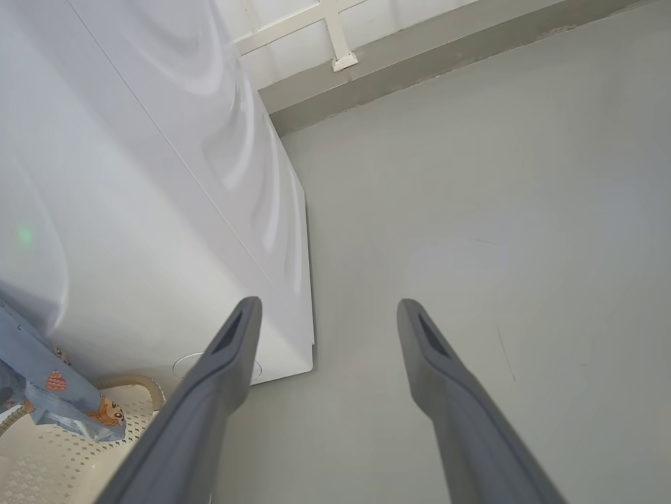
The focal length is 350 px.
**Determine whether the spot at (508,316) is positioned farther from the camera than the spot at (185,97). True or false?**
True.

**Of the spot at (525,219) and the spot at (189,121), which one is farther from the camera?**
spot at (525,219)

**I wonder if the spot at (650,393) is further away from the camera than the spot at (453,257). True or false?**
False.

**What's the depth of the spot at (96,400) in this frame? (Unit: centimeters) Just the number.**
33.5

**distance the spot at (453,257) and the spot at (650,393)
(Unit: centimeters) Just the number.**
22.0

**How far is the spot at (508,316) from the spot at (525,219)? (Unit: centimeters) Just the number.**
13.8

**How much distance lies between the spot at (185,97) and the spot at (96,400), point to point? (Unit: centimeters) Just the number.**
30.8

